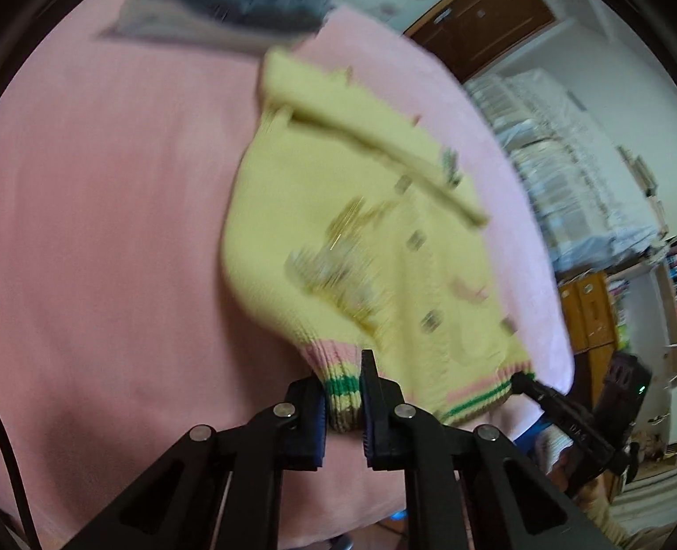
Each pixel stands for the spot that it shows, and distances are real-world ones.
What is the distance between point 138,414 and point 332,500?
0.391 feet

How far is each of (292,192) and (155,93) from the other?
6.18 inches

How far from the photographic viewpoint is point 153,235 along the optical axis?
0.401 ft

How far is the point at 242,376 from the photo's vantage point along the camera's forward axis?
12.5 centimetres

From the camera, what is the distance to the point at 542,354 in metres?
0.382

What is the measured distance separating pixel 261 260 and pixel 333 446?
0.375 ft

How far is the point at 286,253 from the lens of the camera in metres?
0.155

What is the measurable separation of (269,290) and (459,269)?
0.706 feet

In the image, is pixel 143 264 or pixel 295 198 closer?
pixel 143 264

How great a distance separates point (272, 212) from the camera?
0.164 meters

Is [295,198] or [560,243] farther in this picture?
[560,243]

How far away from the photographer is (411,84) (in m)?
0.528

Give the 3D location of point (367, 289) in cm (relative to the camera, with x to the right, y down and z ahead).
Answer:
(1.9, 1.0, 18.1)

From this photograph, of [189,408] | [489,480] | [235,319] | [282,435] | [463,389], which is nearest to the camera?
[489,480]

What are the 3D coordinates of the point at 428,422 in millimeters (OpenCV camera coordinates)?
(26, 42, 67)

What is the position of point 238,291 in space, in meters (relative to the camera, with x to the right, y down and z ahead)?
(-0.049, 0.008, 0.128)

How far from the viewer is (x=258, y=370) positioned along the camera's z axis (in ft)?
0.428

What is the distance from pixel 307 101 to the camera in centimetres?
22.2

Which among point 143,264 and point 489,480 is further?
point 143,264

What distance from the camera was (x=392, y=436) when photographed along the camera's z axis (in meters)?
0.065

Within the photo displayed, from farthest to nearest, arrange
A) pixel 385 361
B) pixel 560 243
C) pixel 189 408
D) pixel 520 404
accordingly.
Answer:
pixel 560 243, pixel 520 404, pixel 385 361, pixel 189 408

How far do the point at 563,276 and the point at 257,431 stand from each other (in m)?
1.568

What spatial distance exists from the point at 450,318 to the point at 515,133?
1633mm
